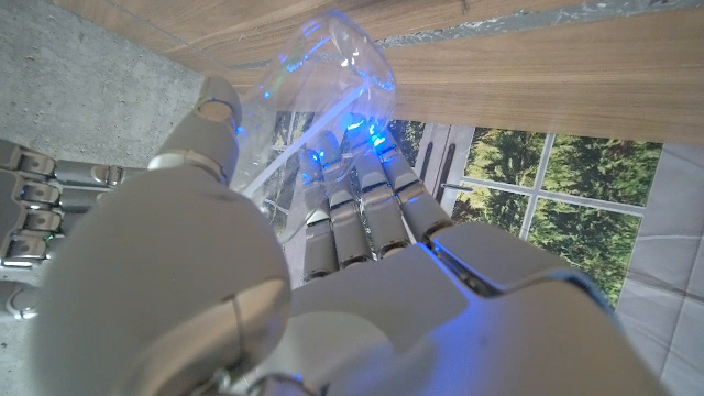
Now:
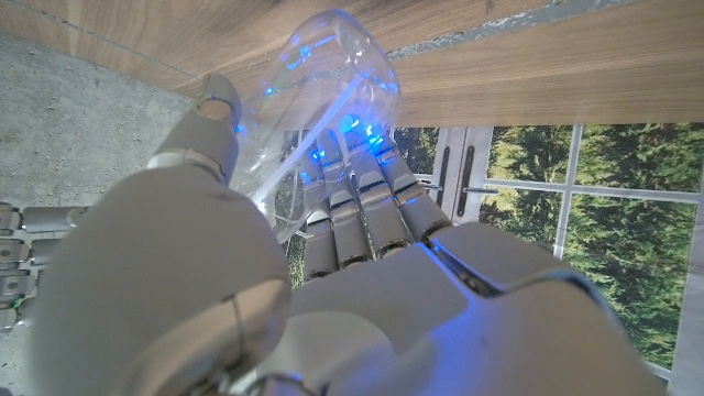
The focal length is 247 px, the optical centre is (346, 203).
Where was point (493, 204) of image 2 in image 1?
[467, 201]
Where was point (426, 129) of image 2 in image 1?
[413, 122]
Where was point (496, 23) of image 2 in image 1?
[472, 25]
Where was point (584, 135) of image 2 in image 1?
[555, 144]
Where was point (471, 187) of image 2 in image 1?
[448, 183]
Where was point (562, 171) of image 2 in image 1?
[532, 175]
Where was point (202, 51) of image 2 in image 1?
[192, 16]
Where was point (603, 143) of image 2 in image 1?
[570, 153]
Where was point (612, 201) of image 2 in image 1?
[571, 208]
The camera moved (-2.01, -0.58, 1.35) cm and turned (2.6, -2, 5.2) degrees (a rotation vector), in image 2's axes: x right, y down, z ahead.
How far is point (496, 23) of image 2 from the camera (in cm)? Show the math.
Same point in image 1: (472, 25)
Lens distortion: small, but non-square pixels can throw off triangulation
Estimated depth ≈ 20.7 cm
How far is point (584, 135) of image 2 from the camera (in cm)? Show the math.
Same point in image 1: (555, 144)
Lens distortion: small
Without the rotation = (555, 144) rotated by (-2.6, 2, -5.2) degrees = (562, 135)
Disparity in x = 562 − 584 = -22 px
Pixels from centre = 562 − 346 = 216 px
Depth = (focal length × move right − pixels from centre × move ahead) / disparity = (247 × (-2.01) − 216 × 1.35) / (-22) = (-496.47 − 291.6) / (-22) = -788.07 / (-22) = 35.8 cm
